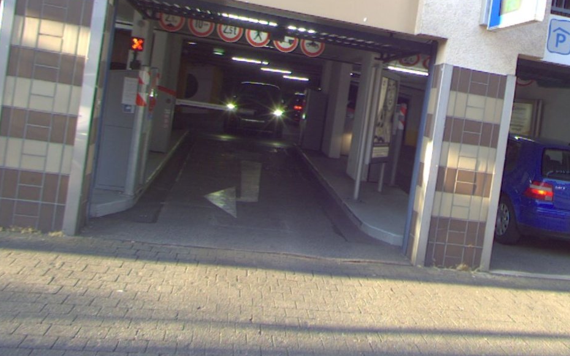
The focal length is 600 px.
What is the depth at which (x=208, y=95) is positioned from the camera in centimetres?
3333

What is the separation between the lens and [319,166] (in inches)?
483

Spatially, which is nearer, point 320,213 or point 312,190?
point 320,213

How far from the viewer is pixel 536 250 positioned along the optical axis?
7.70m

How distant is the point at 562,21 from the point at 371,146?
338cm

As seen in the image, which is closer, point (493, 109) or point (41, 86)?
point (41, 86)

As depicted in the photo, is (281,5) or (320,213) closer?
(281,5)

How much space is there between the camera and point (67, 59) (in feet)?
18.3

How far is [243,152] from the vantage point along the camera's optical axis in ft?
45.5

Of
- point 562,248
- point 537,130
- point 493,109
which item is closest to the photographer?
point 493,109

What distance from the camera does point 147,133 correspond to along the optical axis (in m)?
7.47

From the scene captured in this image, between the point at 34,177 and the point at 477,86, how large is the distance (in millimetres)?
4167

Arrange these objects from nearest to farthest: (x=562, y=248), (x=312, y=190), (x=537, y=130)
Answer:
1. (x=562, y=248)
2. (x=312, y=190)
3. (x=537, y=130)

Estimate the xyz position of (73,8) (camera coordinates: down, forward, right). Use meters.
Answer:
(-1.43, 5.52, -1.80)

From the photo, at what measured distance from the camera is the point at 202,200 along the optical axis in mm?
8298

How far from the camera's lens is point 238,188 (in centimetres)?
943

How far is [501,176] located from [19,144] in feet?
14.8

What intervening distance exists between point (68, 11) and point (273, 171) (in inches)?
253

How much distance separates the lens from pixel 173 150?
468 inches

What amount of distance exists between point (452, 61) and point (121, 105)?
150 inches

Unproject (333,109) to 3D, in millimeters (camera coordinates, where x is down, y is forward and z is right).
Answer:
(-1516, 13954, 1127)

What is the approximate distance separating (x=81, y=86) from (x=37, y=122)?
469mm

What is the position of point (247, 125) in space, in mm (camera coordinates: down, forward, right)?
(-1596, 19153, -1094)
